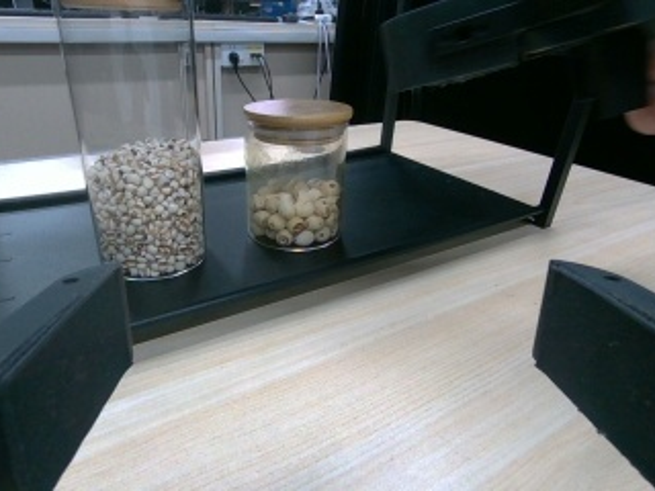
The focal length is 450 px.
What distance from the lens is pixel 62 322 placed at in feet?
0.22

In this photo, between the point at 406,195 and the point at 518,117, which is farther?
the point at 518,117

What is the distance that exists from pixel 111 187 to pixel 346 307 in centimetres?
14.6

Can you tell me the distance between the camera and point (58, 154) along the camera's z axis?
1.65m

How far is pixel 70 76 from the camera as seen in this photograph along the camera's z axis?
208mm

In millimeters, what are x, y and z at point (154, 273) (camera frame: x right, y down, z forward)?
(-100, 16, 251)

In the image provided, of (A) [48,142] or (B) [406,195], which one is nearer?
(B) [406,195]

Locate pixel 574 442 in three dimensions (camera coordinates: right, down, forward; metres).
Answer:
(0.100, 0.080, 0.186)

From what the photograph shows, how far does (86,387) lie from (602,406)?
90mm

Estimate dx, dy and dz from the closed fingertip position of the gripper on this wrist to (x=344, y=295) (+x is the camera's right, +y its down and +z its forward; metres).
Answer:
(0.009, 0.023, 0.161)

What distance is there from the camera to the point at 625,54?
0.18 meters

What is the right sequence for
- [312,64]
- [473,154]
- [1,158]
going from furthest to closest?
1. [312,64]
2. [1,158]
3. [473,154]

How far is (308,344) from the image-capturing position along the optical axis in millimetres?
229

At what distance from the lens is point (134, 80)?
8.13 inches

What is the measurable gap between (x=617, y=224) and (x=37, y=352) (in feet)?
1.50

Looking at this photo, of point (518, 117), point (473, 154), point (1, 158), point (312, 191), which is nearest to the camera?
point (312, 191)

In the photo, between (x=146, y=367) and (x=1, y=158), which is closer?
(x=146, y=367)

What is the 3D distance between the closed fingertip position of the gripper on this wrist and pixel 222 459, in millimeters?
97

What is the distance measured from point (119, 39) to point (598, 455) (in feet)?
0.89

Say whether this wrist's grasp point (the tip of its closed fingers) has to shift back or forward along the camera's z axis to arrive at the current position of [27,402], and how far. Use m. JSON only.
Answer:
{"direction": "back", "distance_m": 0.055}

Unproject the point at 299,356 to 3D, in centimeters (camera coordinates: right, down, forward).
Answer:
(-1.4, 5.5, 21.9)

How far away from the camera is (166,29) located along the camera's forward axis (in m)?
0.20

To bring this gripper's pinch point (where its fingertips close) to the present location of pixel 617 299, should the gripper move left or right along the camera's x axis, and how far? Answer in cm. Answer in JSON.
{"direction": "right", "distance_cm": 4.5}

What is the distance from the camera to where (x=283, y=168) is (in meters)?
0.28

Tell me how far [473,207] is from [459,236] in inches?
3.11

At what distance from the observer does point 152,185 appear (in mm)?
230

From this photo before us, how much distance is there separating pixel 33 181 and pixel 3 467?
1.482ft
